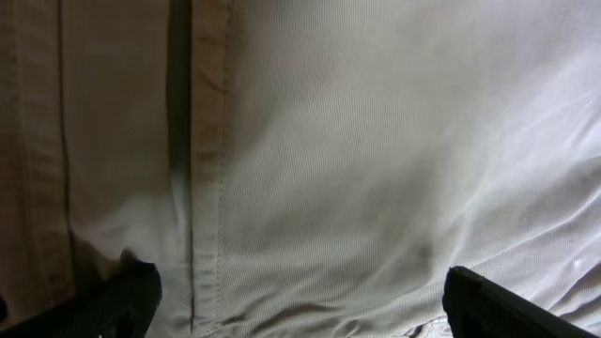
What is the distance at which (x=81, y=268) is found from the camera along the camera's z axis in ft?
0.285

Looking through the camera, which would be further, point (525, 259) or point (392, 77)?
point (525, 259)

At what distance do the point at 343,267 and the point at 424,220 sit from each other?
0.115 ft

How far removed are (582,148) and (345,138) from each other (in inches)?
4.00

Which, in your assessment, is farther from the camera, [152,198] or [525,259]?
[525,259]

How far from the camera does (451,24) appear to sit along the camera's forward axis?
8.4 cm

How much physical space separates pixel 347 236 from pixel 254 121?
0.053 metres

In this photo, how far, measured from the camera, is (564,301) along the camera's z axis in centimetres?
16.8

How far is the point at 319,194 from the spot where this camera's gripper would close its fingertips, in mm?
27

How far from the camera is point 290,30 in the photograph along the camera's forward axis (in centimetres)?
7.4

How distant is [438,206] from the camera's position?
112 millimetres

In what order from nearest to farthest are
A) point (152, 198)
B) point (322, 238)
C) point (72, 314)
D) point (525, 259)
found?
point (72, 314) → point (152, 198) → point (322, 238) → point (525, 259)

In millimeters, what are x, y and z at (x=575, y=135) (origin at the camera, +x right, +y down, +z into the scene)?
(104, -13, 114)

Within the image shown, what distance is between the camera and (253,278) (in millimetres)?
104

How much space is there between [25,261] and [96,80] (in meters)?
0.055

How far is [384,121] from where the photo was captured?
0.091 metres

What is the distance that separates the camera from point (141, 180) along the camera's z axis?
0.080 metres

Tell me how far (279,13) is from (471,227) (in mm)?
108

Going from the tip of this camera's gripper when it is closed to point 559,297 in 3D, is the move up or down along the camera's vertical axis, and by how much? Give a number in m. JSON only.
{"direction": "down", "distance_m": 0.035}

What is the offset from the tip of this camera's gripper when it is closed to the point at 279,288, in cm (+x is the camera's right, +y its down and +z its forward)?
(-0.7, 0.9, 1.4)

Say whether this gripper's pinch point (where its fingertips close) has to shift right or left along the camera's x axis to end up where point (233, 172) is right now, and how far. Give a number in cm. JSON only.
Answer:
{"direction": "left", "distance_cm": 1.8}

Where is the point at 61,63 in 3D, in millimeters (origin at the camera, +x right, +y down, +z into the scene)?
(-52, -23, 65)

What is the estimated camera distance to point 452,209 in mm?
115

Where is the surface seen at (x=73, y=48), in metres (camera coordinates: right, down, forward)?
(-0.049, -0.026, 0.065)

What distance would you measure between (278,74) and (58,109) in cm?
5.2

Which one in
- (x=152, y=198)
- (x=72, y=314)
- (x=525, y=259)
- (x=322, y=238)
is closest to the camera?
(x=72, y=314)

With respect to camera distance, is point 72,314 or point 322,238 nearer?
point 72,314
